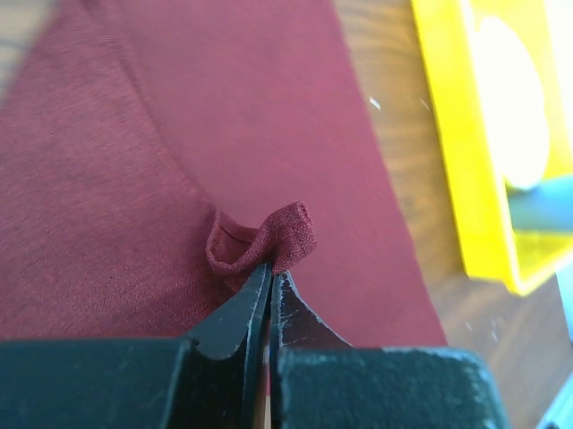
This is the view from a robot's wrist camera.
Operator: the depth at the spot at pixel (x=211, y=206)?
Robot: It's 24.1 centimetres away.
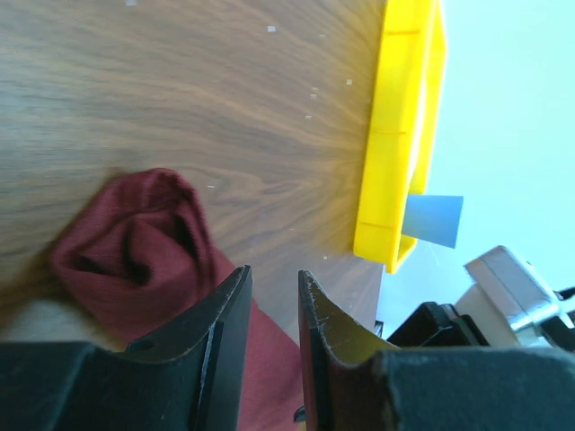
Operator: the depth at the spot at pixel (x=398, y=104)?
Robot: It's 44.6 centimetres away.
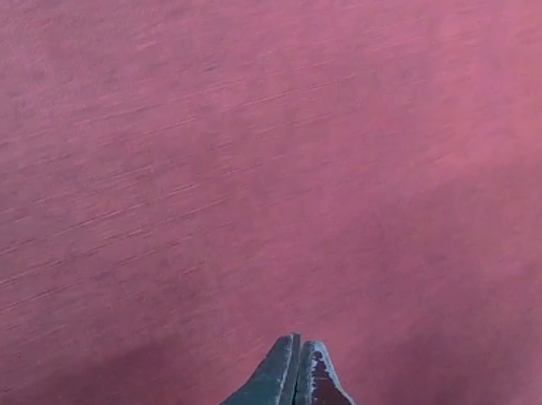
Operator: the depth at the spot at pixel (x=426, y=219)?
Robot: It's 23.9 centimetres away.
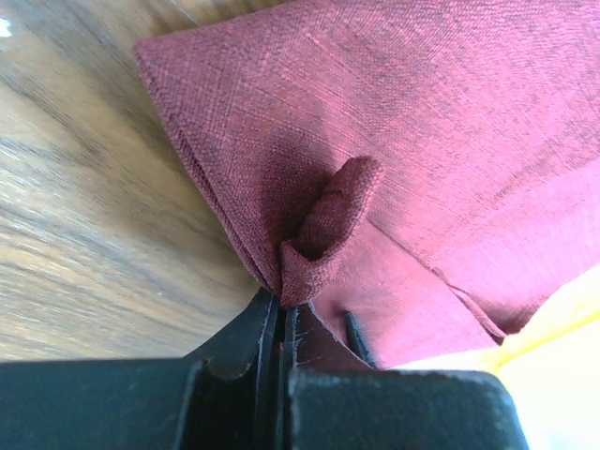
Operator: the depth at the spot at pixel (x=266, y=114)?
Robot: It's 10.3 centimetres away.
